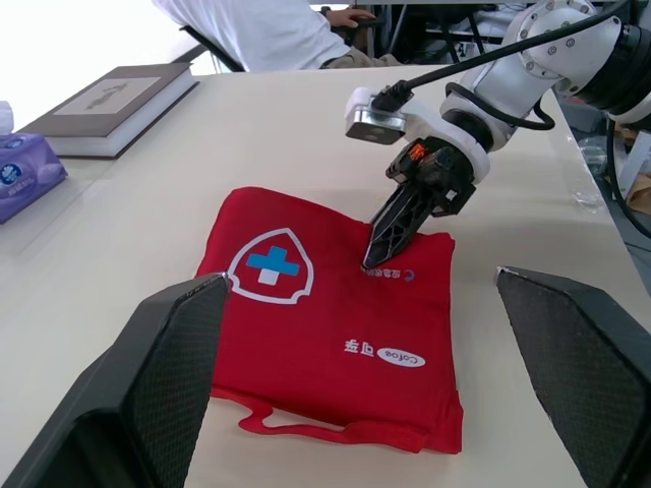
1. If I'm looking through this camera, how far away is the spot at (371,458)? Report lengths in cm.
23.3 centimetres.
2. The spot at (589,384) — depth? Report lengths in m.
0.067 metres.
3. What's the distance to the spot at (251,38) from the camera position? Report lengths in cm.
105.8 centimetres.
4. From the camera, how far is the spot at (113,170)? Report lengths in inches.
20.8 inches.
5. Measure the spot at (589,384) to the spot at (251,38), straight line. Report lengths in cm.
117.9 centimetres.
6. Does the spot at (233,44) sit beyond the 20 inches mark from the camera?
Yes.
